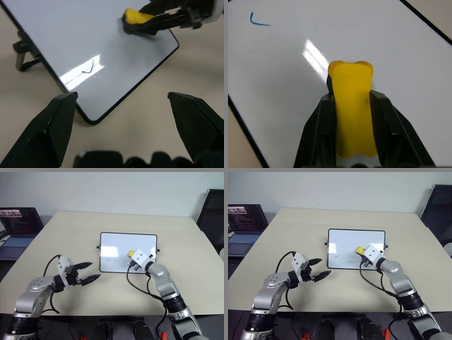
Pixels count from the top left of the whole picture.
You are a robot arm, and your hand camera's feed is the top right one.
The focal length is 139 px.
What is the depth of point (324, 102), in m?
0.077
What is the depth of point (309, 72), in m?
0.136
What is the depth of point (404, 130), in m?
0.064
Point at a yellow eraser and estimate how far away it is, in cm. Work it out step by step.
Pixel: (351, 105)
Opposite edges: (350, 63), (355, 154)
Size in pixels = sqrt((355 - 350)**2 + (154 - 63)**2) = 91 px
Physical size ~ 6.3 cm
Depth = focal length * physical size / size in pixels = 139 * 6.3 / 91 = 9.6 cm
